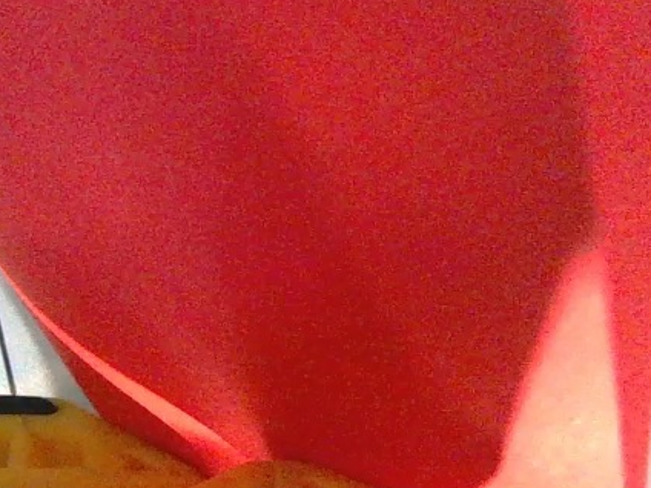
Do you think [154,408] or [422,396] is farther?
[154,408]

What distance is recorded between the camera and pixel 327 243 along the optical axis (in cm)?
6.8

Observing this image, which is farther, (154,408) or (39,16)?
(154,408)

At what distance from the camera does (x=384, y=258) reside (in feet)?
0.21

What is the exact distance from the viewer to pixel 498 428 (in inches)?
2.61

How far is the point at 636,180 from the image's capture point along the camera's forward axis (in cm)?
5.3

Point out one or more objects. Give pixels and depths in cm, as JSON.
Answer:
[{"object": "sheet", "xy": [277, 157], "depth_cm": 6.7}]

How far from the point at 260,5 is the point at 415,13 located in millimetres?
16

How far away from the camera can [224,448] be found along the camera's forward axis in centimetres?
9.8

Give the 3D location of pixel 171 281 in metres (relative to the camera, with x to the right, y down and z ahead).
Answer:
(-0.022, 0.005, 0.084)

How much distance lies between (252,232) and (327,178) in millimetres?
13

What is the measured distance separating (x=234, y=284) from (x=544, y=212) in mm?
39

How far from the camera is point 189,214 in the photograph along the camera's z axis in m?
0.08

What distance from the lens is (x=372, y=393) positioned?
2.88 inches

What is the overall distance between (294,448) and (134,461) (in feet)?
0.12

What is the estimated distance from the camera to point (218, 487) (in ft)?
0.26

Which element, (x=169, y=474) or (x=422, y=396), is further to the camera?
(x=169, y=474)

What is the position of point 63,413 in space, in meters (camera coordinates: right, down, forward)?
(-0.051, 0.033, 0.112)
